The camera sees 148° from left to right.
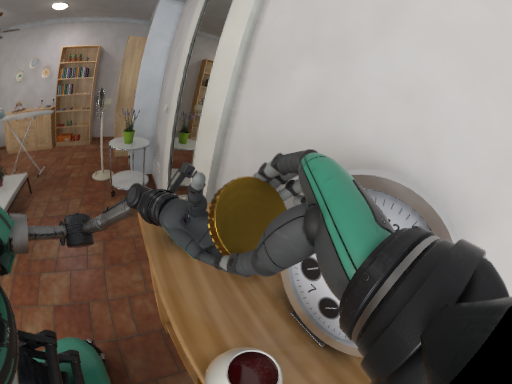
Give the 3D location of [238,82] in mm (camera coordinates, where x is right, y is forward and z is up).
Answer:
(-68, 691, 426)

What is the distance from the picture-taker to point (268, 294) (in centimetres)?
42.4

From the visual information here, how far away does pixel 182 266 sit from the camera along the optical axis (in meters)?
0.43

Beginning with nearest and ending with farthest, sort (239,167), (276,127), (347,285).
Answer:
(347,285)
(276,127)
(239,167)

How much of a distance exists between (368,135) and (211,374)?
1.598 ft

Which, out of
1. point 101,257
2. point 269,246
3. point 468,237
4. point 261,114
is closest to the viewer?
point 269,246

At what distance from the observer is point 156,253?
43.7 cm

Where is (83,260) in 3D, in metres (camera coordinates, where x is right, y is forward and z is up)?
(-1.347, 1.071, -0.535)

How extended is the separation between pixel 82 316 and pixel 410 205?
1588 millimetres

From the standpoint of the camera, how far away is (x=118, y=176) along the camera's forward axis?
196.6 centimetres

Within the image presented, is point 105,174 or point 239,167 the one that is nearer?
point 239,167

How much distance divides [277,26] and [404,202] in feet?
2.13

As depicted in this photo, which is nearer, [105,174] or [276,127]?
[276,127]

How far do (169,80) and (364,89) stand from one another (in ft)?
6.30

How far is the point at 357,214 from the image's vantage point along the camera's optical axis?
8.0 centimetres

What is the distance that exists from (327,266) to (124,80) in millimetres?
3444

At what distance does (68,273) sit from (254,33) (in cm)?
186.5

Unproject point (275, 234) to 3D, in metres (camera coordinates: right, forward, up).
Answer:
(0.010, 0.104, -0.023)

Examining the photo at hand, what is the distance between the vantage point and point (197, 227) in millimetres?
289

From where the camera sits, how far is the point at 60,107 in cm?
228.7

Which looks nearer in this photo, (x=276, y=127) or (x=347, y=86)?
(x=347, y=86)

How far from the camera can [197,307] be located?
0.35m

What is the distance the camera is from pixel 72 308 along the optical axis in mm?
725
